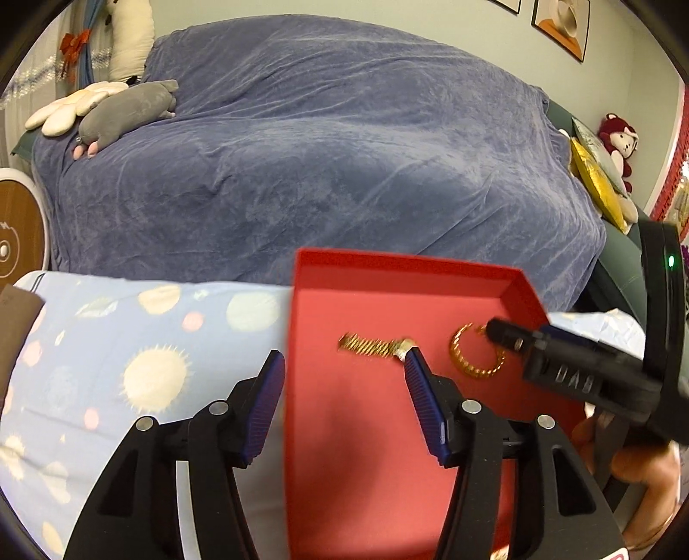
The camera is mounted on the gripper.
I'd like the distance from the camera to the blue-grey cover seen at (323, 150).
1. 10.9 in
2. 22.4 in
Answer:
2
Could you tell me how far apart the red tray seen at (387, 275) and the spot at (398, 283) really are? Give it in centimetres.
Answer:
1.6 cm
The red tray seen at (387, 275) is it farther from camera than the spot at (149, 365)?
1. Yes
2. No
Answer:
1
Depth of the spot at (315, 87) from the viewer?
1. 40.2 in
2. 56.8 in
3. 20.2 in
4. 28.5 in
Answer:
4
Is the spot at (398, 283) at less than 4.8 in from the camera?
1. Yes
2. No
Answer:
2
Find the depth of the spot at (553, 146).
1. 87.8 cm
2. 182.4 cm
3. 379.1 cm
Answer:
1
